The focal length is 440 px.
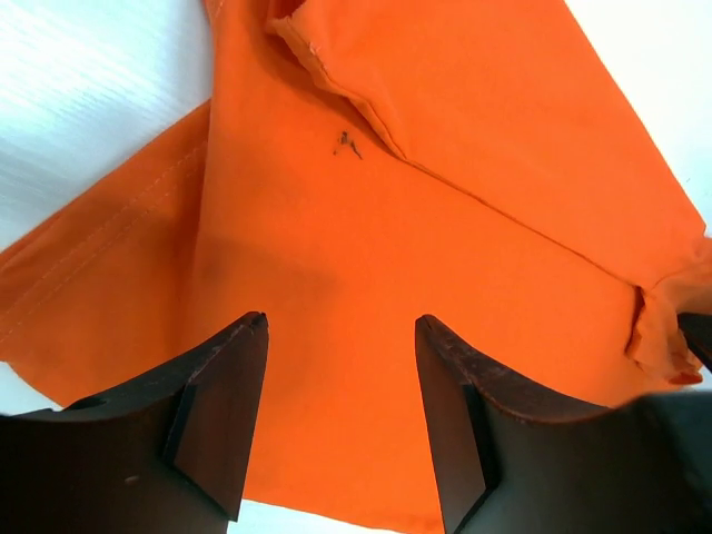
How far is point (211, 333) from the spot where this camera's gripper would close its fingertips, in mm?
66

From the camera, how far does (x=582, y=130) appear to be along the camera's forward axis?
0.925 ft

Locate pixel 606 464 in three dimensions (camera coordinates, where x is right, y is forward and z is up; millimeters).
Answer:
(23, 40, -18)

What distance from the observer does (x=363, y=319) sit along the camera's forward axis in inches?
9.02

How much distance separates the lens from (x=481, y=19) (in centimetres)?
22.0

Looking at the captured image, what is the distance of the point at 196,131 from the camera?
16.2 cm

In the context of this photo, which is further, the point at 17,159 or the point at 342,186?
the point at 342,186

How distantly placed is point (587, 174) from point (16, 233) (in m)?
0.318

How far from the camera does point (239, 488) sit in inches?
4.50

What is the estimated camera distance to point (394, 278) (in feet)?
0.764

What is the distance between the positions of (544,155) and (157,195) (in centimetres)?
22.3

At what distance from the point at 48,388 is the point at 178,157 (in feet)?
0.323

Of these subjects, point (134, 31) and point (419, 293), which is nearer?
point (134, 31)

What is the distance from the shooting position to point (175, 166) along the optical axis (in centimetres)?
16.1

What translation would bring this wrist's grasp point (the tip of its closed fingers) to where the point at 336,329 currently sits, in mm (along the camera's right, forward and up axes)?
(-6, 72, -13)

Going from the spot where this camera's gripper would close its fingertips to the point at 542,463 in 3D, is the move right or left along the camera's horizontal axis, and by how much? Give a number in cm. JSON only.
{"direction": "right", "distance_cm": 2.8}

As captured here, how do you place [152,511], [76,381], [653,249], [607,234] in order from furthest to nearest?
[653,249]
[607,234]
[76,381]
[152,511]

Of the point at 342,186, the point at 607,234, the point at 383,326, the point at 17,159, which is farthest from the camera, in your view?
the point at 607,234

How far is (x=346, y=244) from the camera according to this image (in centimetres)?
21.1

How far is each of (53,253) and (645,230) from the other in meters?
0.398

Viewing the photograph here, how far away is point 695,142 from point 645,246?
10.2 cm

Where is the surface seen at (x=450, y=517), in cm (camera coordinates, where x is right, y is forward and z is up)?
(2.0, 9.5, -5.4)

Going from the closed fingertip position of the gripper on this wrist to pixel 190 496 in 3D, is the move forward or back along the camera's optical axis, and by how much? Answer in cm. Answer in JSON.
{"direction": "back", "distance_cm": 6.9}

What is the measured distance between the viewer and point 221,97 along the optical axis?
0.514 feet

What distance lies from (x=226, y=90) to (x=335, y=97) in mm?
50

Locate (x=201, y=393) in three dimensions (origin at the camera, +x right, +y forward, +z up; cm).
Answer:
(-3.1, 8.7, -2.4)

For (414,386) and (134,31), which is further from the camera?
(414,386)
